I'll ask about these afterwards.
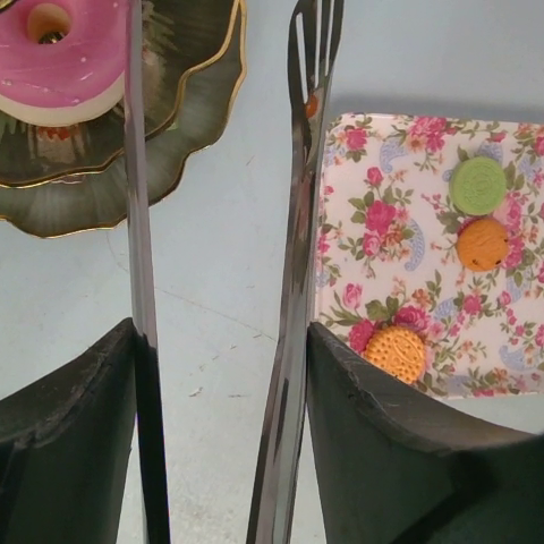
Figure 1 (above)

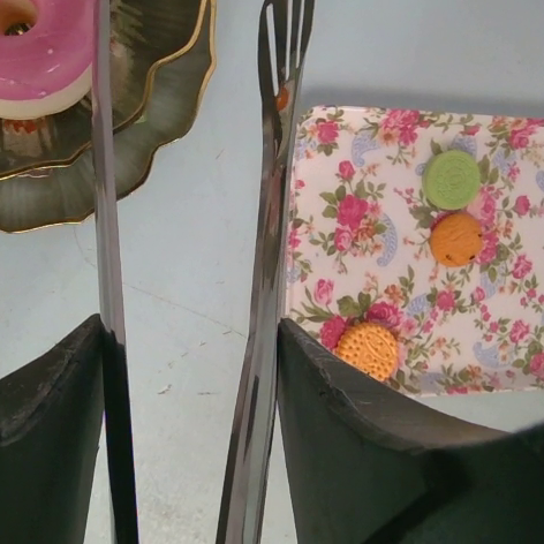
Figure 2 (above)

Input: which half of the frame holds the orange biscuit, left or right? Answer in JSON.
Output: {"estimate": "right"}
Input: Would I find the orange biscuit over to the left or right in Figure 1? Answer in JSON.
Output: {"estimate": "right"}
